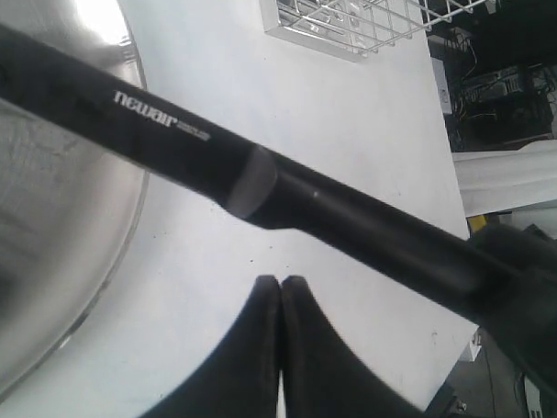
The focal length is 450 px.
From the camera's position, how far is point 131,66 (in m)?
0.222

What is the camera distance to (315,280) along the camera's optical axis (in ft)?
1.118

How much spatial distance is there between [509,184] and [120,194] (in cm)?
181.2

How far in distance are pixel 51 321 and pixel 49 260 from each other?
0.025m

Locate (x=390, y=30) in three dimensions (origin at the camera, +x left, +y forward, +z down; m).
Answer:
(-0.131, 0.523, -0.208)

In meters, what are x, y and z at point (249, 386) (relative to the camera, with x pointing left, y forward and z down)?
(0.005, 0.071, 0.027)

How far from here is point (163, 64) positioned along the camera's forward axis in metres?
0.256

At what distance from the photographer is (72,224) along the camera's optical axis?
0.200 meters

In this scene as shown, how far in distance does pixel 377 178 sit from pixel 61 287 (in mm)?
335

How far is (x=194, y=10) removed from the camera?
0.936ft

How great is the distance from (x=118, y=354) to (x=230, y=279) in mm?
79

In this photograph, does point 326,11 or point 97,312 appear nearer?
point 97,312

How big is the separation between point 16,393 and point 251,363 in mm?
144

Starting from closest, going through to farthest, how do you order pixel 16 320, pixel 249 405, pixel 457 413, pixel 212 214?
1. pixel 249 405
2. pixel 16 320
3. pixel 212 214
4. pixel 457 413

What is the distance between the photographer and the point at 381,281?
16.72 inches

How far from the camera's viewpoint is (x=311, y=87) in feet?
1.261

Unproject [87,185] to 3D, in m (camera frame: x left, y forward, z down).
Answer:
(0.087, 0.207, -0.011)

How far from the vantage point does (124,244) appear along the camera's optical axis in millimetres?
211

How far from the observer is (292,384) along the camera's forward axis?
0.238ft

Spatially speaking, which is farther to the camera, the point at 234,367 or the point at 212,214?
the point at 212,214

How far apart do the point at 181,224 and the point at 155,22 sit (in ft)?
0.385

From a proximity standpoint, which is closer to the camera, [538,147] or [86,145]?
[86,145]

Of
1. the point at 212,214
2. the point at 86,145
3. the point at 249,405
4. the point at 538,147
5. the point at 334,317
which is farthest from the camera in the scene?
the point at 538,147
